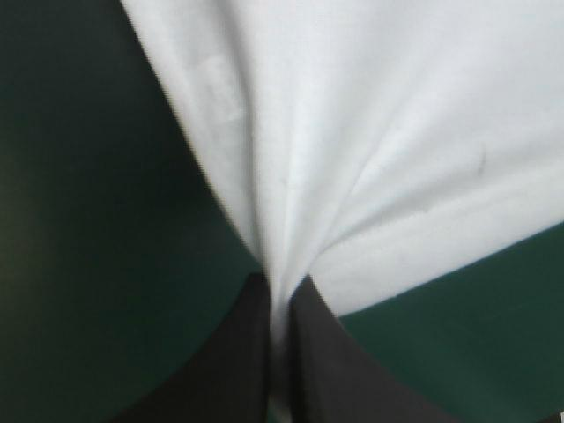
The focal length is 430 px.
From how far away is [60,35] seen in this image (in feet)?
0.609

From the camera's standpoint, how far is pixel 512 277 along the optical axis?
10.56 inches

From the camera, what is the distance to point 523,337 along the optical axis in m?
0.280

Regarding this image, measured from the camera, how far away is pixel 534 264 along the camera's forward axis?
0.890 feet

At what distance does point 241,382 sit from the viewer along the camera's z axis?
69 mm

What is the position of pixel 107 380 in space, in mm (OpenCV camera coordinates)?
(-83, 93, 214)

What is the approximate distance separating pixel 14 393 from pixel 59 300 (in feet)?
0.158

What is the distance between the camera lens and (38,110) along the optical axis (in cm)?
18.8

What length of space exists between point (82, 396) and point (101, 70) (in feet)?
0.505

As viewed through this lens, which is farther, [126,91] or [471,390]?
[471,390]

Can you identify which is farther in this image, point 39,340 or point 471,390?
point 471,390

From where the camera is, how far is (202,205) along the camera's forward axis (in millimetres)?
211

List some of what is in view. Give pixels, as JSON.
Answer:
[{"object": "T-shirt", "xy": [352, 132]}]

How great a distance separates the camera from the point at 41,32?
0.184 meters

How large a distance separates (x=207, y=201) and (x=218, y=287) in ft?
0.145

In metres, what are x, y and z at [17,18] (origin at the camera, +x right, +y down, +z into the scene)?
(-0.107, -0.071, 0.180)

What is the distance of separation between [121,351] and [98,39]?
0.477 feet

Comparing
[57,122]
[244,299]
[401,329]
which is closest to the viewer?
[244,299]
